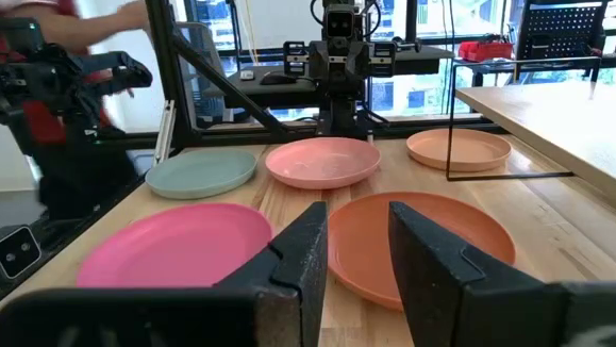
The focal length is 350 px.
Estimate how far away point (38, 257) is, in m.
0.386
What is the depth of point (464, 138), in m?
0.681
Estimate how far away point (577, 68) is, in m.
2.155
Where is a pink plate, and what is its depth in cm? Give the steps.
Location: (319, 164)
Edge pixels: (266, 163), (378, 163)
Span in the image = 378 - 266 = 112 px
Actual span ≈ 18.9 cm
Depth = focal length · actual span / span in the image = 350 · 18.9 / 112 = 59.1 cm
